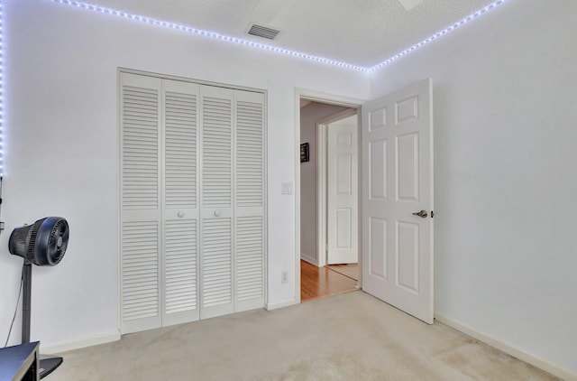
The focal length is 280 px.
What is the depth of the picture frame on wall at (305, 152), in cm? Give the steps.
Opposite edges: (304, 142), (305, 162)
Real size ≈ 32.0 cm
Size in pixels = √((305 − 304)² + (162 − 142)²) = 20 px
Distance from the camera = focal length × real size / size in pixels = 280 × 32.0 / 20 = 448.0 cm
